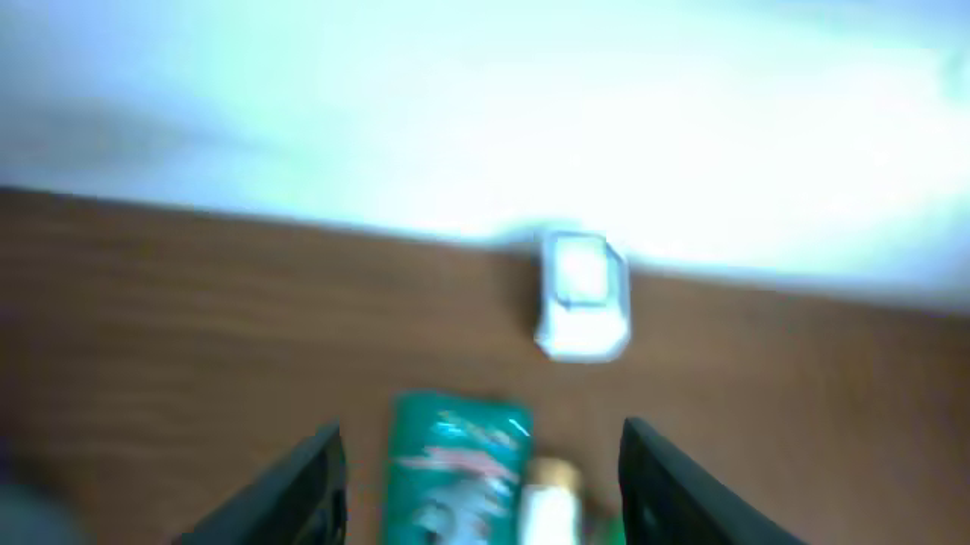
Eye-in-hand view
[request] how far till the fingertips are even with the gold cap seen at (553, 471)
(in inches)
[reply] 10.8 inches.
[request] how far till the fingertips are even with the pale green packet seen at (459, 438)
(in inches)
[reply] 11.8 inches.
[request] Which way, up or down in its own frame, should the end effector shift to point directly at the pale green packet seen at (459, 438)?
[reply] Down.
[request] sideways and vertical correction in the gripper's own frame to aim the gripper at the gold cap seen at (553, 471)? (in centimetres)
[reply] 6.6 centimetres to the right, then 31.1 centimetres down.
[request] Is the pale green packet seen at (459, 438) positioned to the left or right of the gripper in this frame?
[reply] Left.
